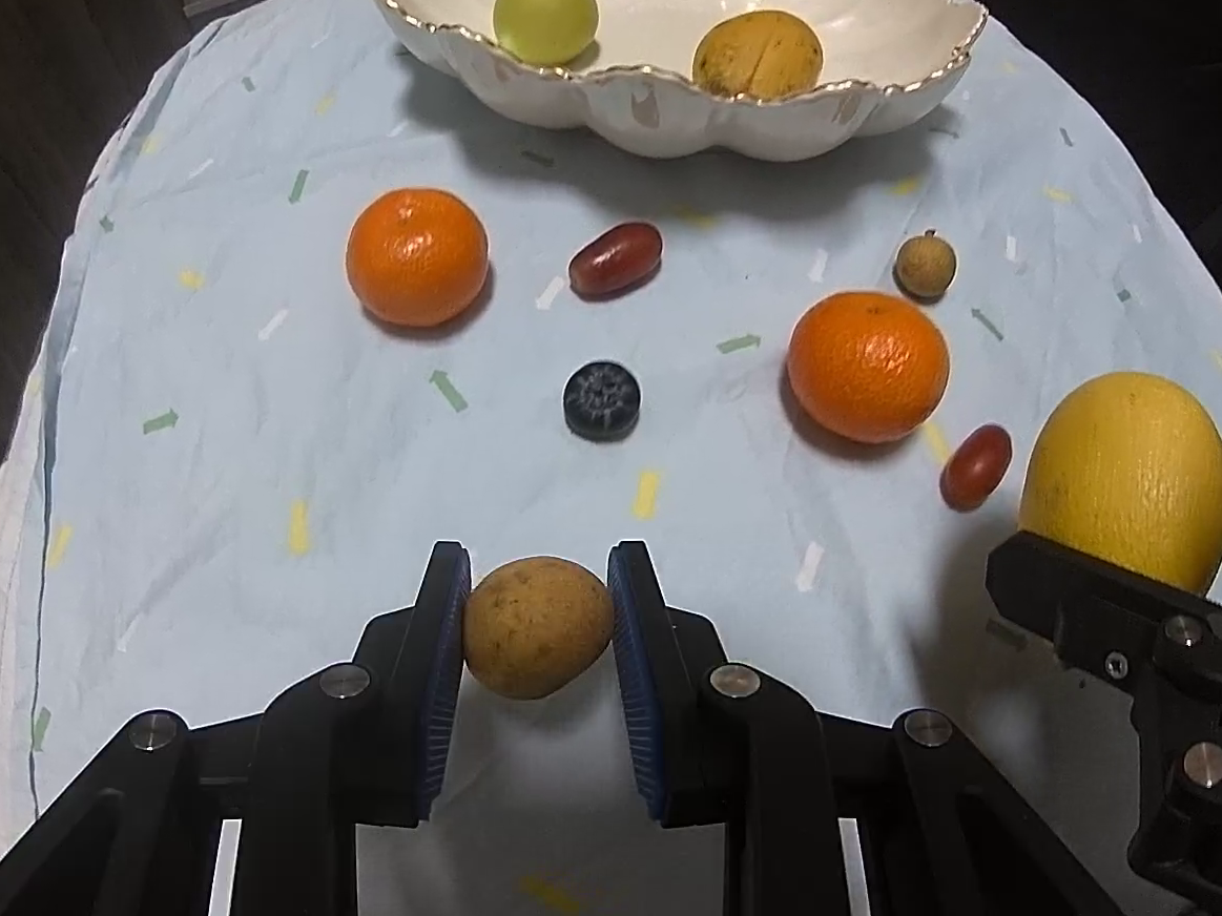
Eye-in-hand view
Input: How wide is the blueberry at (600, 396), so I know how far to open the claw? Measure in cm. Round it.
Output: ~2 cm
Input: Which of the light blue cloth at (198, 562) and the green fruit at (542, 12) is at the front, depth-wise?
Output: the light blue cloth
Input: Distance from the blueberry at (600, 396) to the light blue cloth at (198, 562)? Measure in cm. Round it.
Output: ~13 cm
